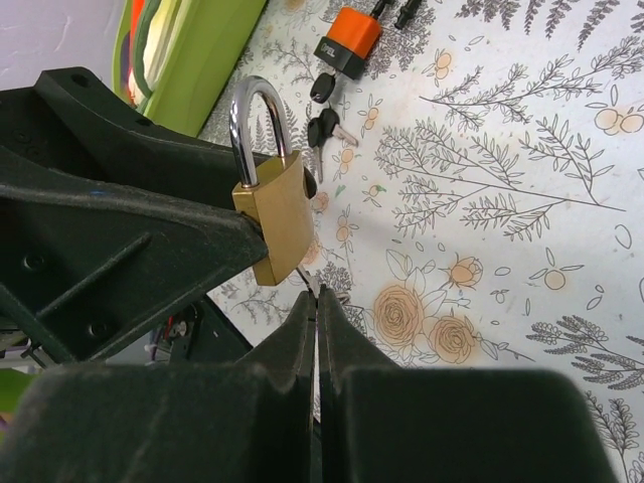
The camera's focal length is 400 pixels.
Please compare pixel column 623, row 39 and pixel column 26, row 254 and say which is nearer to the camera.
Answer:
pixel column 26, row 254
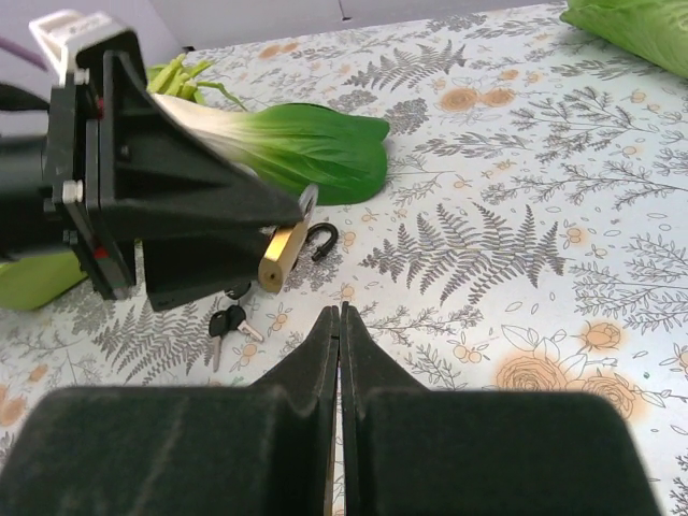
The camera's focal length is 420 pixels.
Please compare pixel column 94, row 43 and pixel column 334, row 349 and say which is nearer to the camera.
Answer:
pixel column 334, row 349
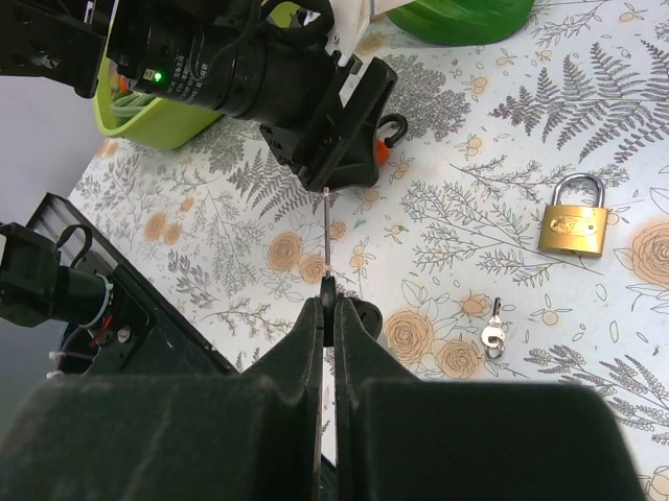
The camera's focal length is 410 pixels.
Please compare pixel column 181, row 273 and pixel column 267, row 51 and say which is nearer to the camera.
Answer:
pixel column 267, row 51
